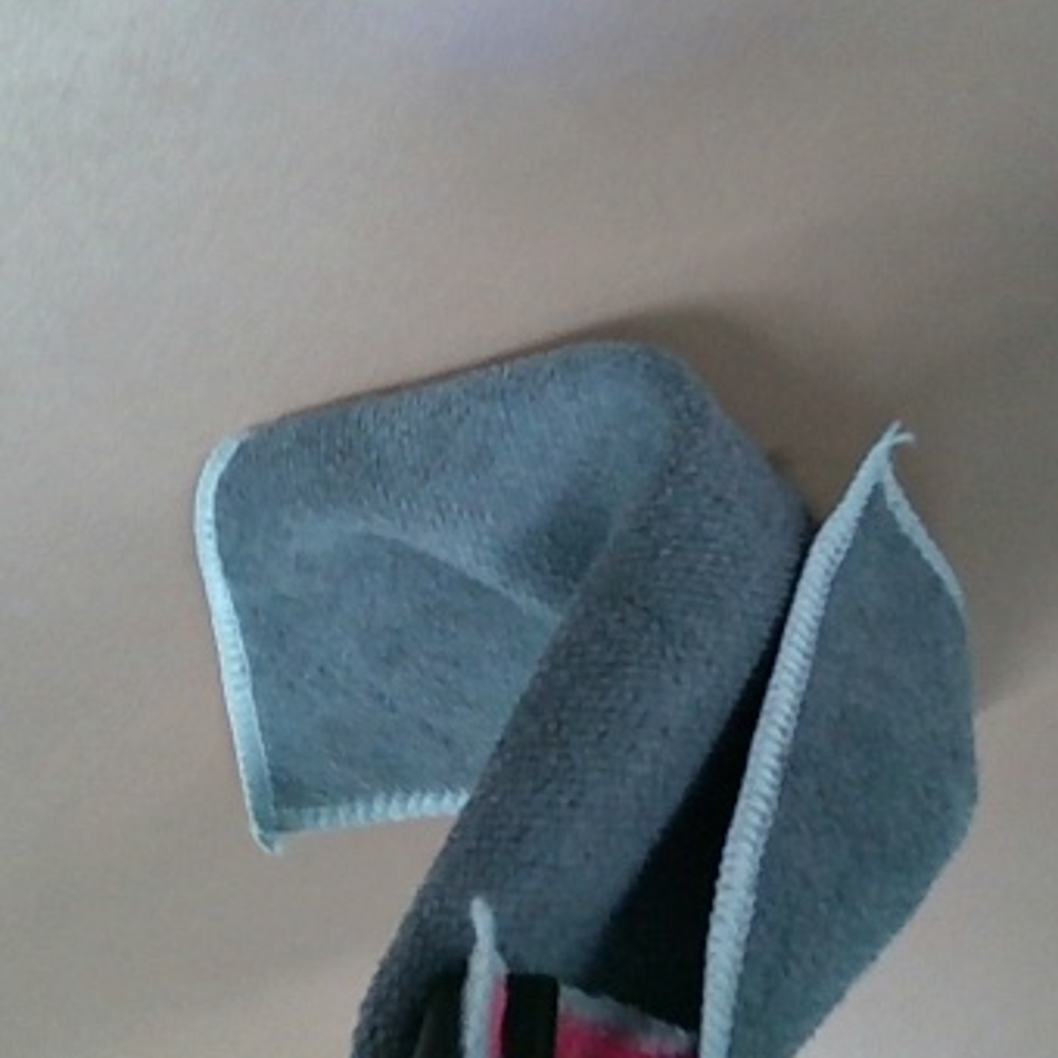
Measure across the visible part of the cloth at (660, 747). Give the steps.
Real size ≈ 16.1 cm
Edges: (263, 842), (969, 675)
Apparent size = √((969 - 263)² + (842 - 675)²) = 725 px
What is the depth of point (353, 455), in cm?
23.6
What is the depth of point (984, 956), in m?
0.306
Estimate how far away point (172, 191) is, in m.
0.218
